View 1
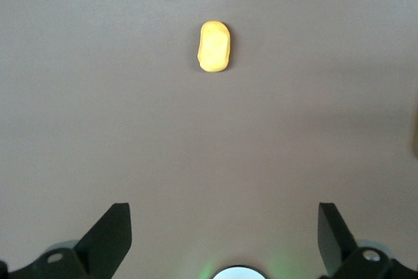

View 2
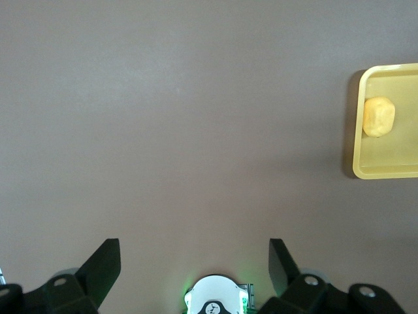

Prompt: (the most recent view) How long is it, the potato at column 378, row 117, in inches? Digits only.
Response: 3.5

